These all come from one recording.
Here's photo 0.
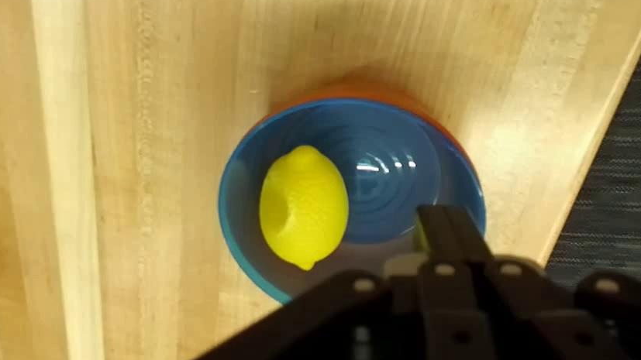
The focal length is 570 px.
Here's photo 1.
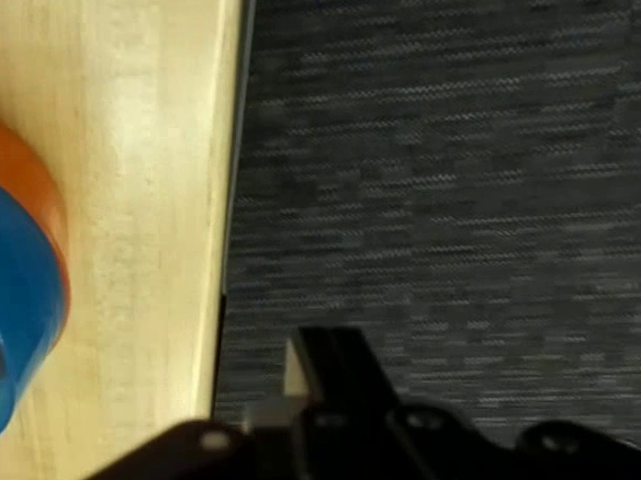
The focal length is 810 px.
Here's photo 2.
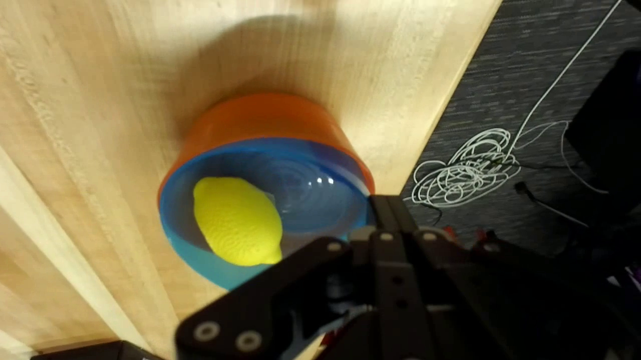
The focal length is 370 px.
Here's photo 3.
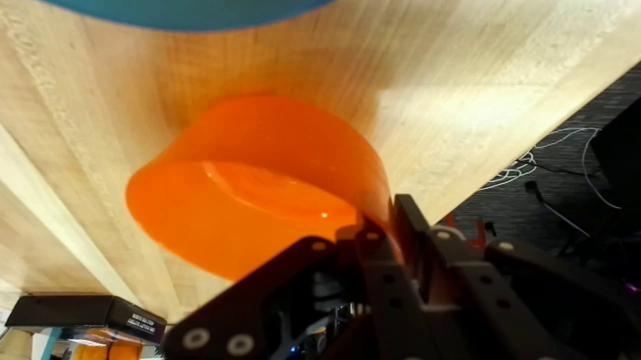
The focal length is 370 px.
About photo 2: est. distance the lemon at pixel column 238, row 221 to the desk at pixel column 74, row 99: 109 millimeters.
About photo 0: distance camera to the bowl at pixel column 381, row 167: 288 millimeters.
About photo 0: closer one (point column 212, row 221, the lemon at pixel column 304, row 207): The lemon at pixel column 304, row 207.
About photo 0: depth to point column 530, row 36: 253 millimeters.
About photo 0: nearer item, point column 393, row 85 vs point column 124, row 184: Point column 393, row 85.
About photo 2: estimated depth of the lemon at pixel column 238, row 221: 183 millimeters.
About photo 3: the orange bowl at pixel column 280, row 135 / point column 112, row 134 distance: 111 millimeters.
